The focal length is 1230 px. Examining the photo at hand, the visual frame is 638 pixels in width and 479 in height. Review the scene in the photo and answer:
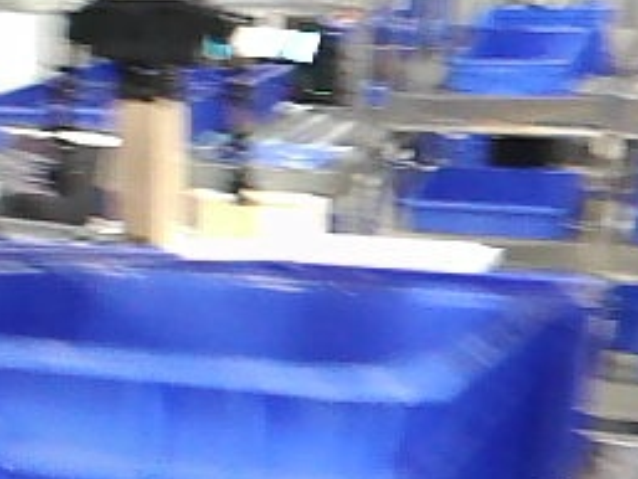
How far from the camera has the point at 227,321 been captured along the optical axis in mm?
704

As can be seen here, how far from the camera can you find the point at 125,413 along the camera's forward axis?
285 millimetres

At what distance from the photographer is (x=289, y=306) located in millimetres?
694

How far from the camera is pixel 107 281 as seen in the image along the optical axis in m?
0.724
